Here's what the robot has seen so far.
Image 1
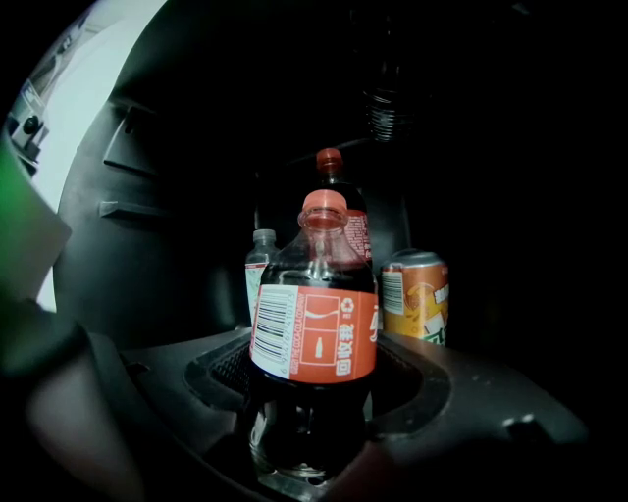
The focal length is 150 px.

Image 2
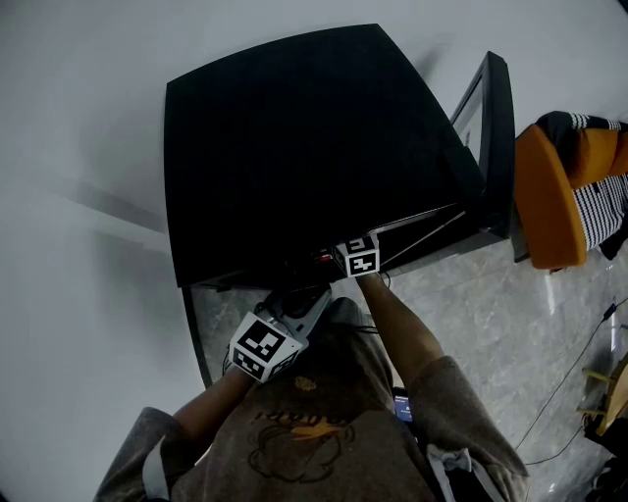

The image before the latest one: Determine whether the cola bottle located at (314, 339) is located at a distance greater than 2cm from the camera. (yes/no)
yes
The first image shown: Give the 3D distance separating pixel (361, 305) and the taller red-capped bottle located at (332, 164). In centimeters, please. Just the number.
15.2
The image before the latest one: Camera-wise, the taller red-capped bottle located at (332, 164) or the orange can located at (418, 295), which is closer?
orange can
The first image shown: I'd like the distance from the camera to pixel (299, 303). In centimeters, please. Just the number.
6.1
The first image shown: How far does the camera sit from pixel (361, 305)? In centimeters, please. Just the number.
6.5
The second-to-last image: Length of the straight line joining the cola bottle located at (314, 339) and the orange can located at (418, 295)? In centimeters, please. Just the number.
9.6
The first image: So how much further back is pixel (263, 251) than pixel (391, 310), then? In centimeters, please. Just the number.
12.7
